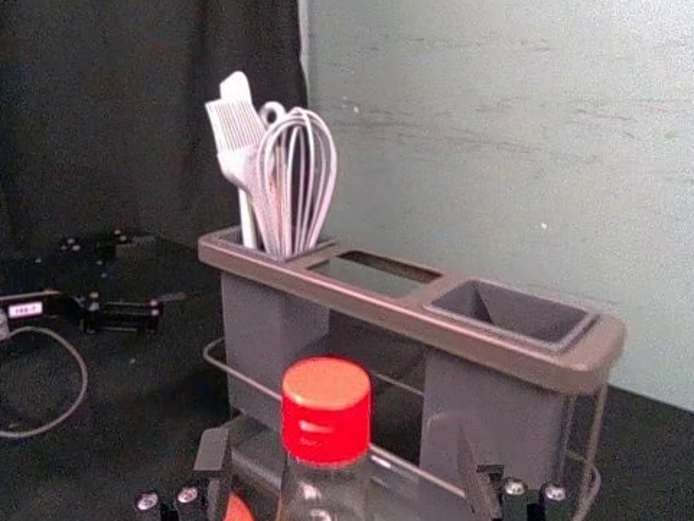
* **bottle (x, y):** (x=325, y=466)
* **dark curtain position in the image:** (x=121, y=48)
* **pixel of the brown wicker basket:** not found
